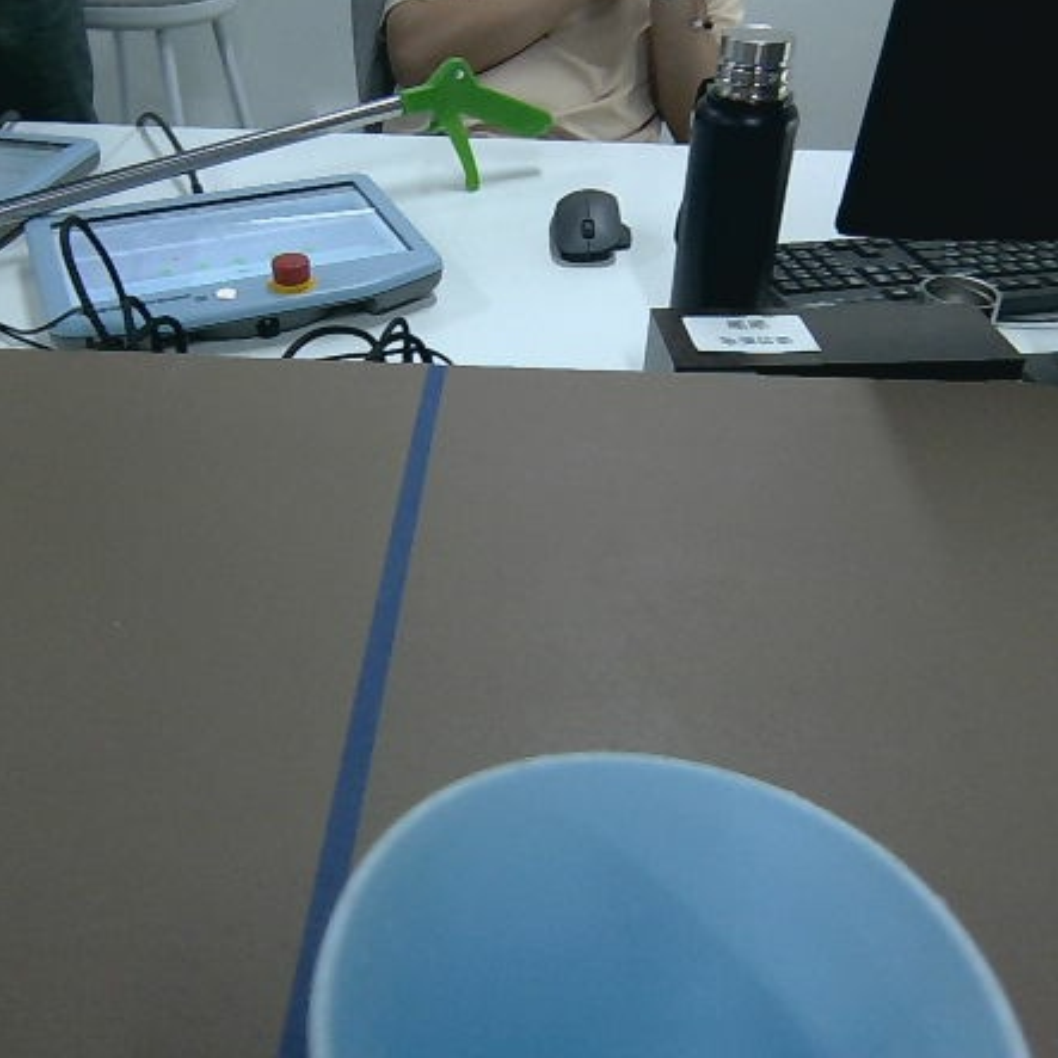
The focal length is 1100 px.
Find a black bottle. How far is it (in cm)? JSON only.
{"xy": [746, 113], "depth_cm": 70.6}
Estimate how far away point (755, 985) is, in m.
0.19
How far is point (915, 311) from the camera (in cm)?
74.4
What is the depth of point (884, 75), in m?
0.62
